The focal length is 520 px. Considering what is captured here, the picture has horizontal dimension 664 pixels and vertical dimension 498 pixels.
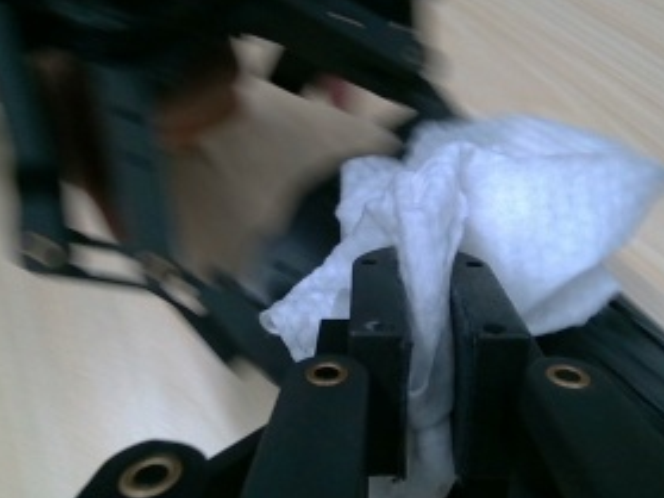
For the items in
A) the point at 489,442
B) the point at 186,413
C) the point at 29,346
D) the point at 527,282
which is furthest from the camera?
the point at 29,346

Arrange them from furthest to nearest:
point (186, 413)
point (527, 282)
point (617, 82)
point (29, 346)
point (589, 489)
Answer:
point (617, 82), point (29, 346), point (186, 413), point (527, 282), point (589, 489)

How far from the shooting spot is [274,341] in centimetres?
9.7

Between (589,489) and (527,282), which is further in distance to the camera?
(527,282)

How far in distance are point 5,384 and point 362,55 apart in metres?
0.152

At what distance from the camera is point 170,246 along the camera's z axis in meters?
0.115

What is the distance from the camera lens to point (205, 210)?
20.6cm

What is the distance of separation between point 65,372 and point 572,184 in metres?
0.161

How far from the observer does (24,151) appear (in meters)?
0.106

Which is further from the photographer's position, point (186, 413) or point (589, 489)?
point (186, 413)

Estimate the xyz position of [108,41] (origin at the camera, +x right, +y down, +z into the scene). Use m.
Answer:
(-0.048, -0.044, 0.114)

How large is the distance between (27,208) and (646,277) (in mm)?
176

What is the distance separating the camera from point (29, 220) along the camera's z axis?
0.348 ft

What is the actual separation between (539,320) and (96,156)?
0.339 feet

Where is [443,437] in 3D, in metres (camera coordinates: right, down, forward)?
(0.018, 0.030, 0.082)

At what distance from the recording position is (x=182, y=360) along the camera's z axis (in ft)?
0.554

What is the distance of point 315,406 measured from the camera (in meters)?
0.061

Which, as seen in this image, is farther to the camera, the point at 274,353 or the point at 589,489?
the point at 274,353

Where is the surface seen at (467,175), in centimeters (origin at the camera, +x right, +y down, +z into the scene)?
(2.7, -1.5, 10.2)

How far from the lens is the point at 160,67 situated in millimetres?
121

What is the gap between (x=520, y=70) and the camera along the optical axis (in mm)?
235

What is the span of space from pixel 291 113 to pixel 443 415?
0.179 m

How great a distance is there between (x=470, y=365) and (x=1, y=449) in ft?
0.504
